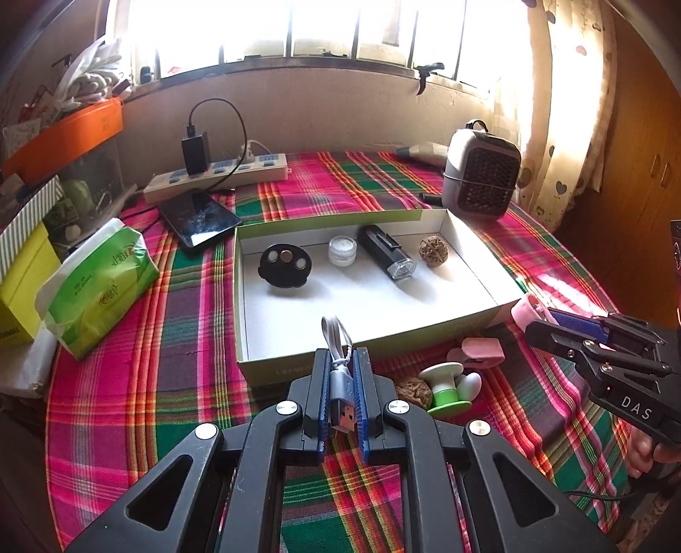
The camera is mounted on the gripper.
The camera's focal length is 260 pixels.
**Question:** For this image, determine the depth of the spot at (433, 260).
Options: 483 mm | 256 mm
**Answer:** 256 mm

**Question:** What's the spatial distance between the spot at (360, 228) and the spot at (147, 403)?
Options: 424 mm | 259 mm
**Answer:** 259 mm

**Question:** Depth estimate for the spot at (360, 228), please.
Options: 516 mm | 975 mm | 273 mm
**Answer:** 273 mm

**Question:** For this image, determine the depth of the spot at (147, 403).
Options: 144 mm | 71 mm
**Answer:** 144 mm

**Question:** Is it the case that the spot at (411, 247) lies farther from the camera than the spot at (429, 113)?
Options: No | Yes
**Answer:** No

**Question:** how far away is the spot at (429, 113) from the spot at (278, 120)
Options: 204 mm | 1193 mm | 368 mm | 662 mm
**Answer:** 368 mm

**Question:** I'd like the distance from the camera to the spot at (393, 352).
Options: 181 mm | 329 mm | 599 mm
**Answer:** 181 mm

